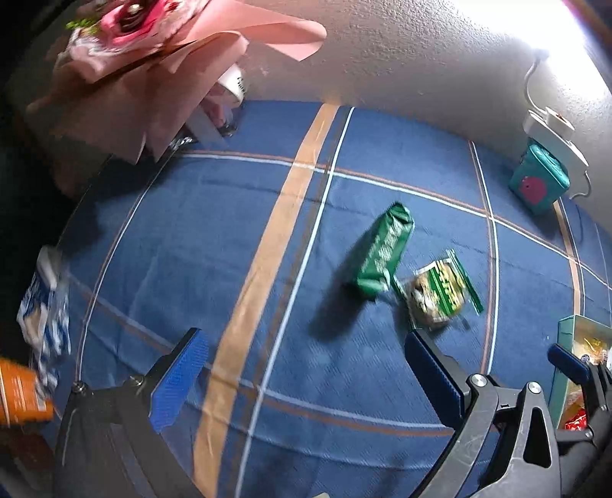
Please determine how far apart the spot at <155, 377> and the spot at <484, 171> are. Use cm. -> 39.3
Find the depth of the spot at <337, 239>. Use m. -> 0.212
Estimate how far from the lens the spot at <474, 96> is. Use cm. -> 20.3
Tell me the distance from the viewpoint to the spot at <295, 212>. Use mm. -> 225
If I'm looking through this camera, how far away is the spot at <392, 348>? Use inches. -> 6.8
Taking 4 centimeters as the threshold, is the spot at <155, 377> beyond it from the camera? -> Yep.
